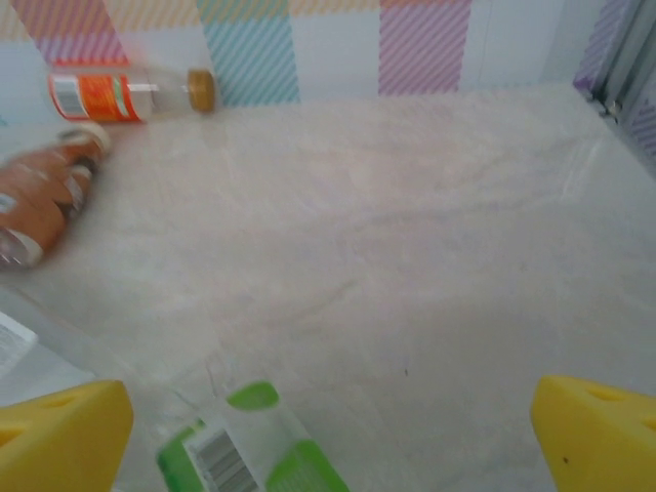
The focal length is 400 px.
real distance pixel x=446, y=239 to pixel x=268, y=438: 19.0 centimeters
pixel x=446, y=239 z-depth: 28.6 centimeters
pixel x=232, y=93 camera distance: 44.5 centimeters
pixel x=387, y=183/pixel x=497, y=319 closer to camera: pixel x=497, y=319
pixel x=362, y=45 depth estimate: 40.9 centimeters
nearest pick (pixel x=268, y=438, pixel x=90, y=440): pixel x=90, y=440
